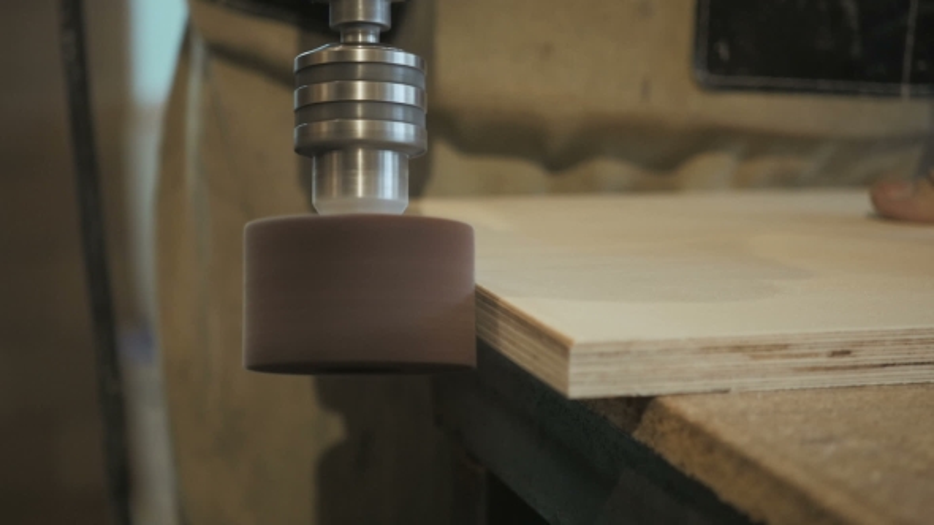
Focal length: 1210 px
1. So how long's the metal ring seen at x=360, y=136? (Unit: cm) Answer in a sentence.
Taking its longest dimension, the metal ring seen at x=360, y=136 measures about 4.5 cm.
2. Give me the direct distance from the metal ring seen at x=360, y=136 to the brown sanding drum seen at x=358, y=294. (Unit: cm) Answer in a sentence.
The distance of the metal ring seen at x=360, y=136 from the brown sanding drum seen at x=358, y=294 is about 5.7 cm.
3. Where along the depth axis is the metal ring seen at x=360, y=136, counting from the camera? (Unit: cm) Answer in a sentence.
Seen from the camera, the metal ring seen at x=360, y=136 lies at a depth of 40.8 cm.
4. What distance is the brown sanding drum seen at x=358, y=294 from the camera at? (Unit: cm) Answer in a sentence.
The brown sanding drum seen at x=358, y=294 appears at a camera distance of 38.5 cm.
